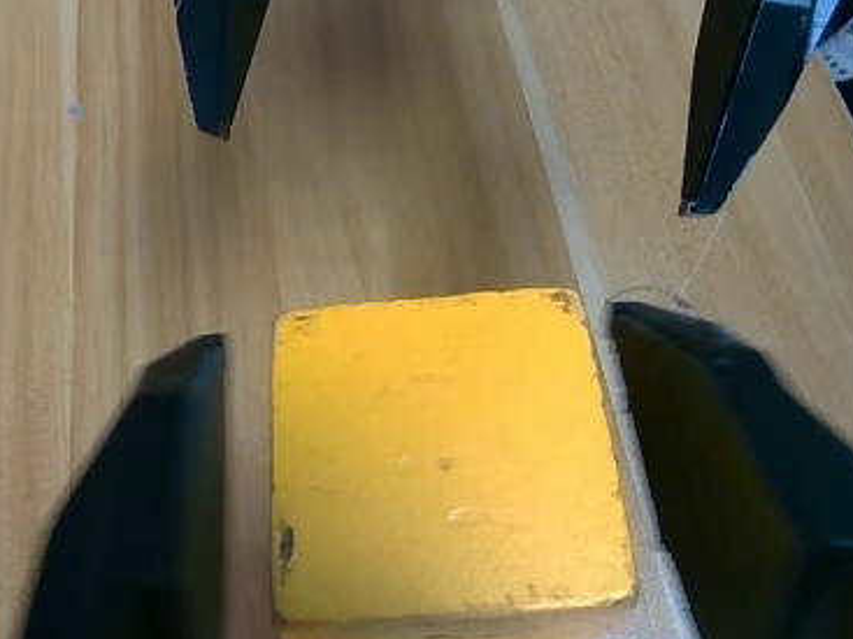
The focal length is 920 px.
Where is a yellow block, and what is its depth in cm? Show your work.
Position in the image: (452, 526)
Edges: (272, 492), (615, 465)
Apparent span = sqrt((615 - 272)^2 + (492 - 465)^2) = 344 px
Actual span: about 4.0 cm
Distance from the camera = focal length * actual span / apparent span = 920 * 4.0 / 344 = 10.7 cm
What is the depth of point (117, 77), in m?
0.293
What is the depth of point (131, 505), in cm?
9.0
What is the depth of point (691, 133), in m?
0.147
